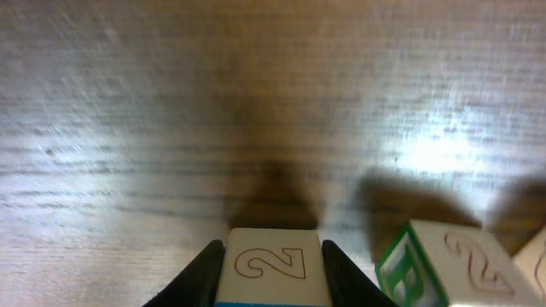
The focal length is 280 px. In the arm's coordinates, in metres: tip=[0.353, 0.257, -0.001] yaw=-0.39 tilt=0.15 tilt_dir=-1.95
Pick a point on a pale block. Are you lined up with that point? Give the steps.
Pale block: at (274, 275)
Where the gripper would land: (270, 235)
Gap right in the image ~ 0.001 m
Gap up in the image ~ 0.010 m, after correcting for the viewing angle (in raw pixels, the point is below the landing spot)
Image right, in the arm's axes = (cos(yaw), sin(yaw)) = (cos(-0.39), sin(-0.39)) = (0.925, -0.380)
Image up, in the arm's axes = (-sin(yaw), cos(yaw)) = (0.380, 0.925)
Move = gap right * image right + gap up * image up = 0.001 * (0.925, -0.380) + 0.010 * (0.380, 0.925) = (0.005, 0.009) m
Goal = tip + move = (0.353, 0.257) + (0.005, 0.009) = (0.358, 0.266) m
Distance to move = sqrt(0.005**2 + 0.009**2) = 0.010 m
Lined up (within 0.02 m)? 0.010 < 0.02, so yes
